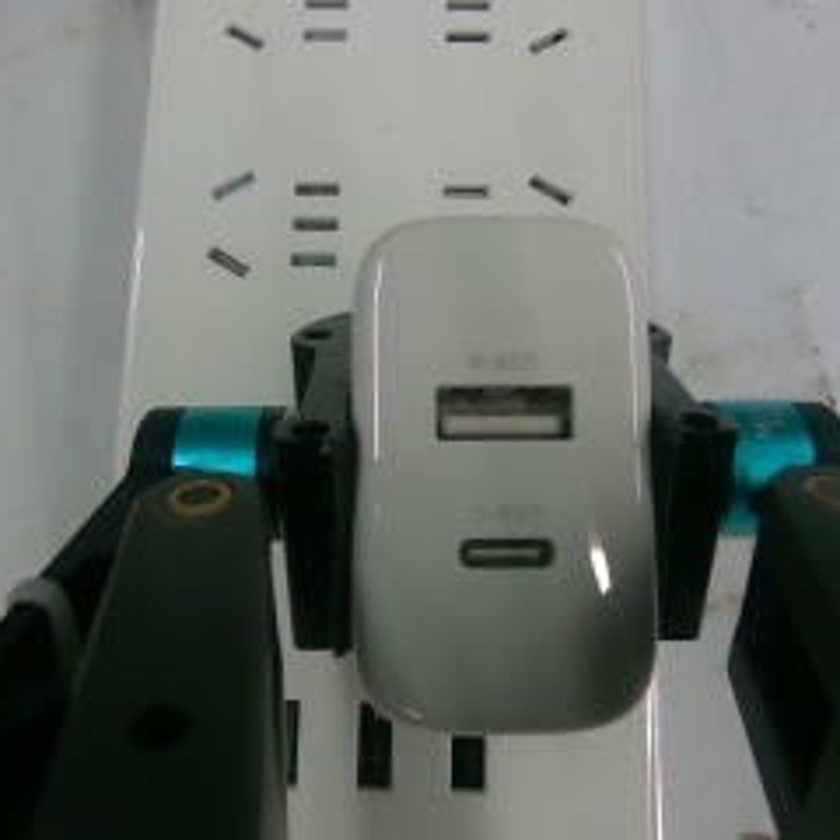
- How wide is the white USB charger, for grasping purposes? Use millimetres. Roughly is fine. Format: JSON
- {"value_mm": 33}
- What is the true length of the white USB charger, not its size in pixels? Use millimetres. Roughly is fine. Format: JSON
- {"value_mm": 60}
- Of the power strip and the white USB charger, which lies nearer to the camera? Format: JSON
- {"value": "white USB charger"}
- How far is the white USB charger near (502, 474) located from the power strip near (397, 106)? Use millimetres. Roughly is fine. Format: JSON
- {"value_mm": 76}
